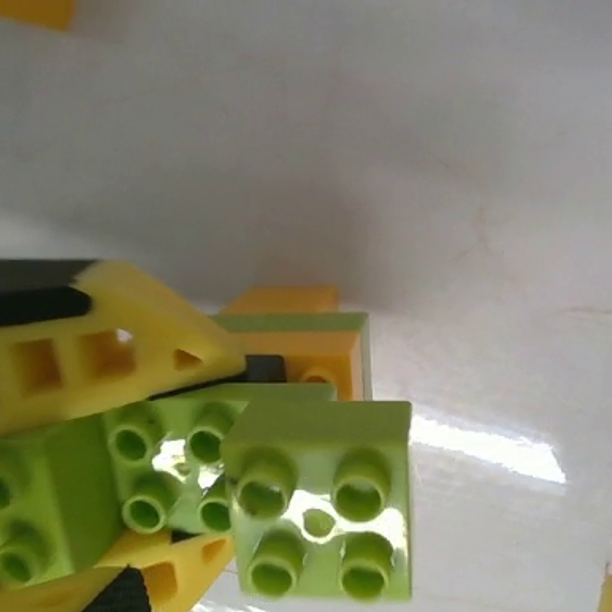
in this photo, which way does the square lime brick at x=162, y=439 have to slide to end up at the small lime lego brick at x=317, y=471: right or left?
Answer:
Right
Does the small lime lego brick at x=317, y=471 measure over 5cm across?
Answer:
Nope
